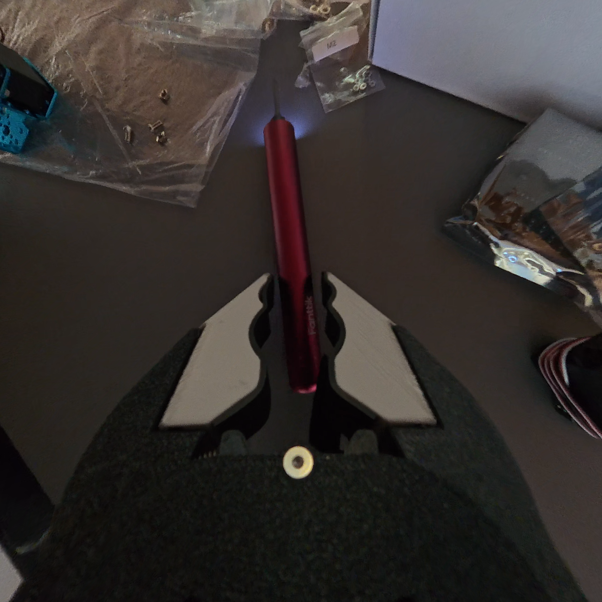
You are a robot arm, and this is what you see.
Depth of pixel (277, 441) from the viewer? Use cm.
15.4 centimetres
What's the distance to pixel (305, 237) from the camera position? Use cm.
14.9 centimetres
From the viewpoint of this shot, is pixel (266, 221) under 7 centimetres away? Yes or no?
no
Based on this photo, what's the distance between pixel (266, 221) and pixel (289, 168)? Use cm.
3.6 centimetres
